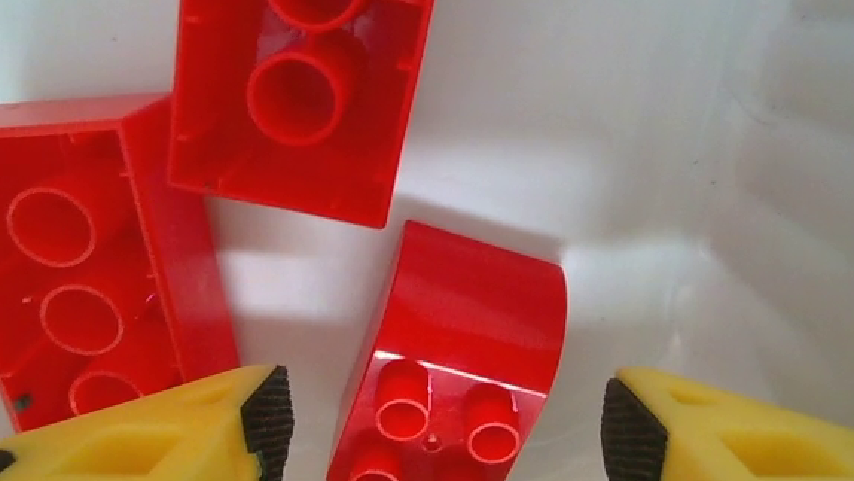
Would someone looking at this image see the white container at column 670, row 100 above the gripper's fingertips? Yes.
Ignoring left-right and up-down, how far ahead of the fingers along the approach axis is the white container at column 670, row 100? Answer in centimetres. 2.6 centimetres.
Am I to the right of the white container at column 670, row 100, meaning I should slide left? No.
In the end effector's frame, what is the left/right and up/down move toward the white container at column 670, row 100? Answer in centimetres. 3.8 centimetres to the right and 4.1 centimetres up.
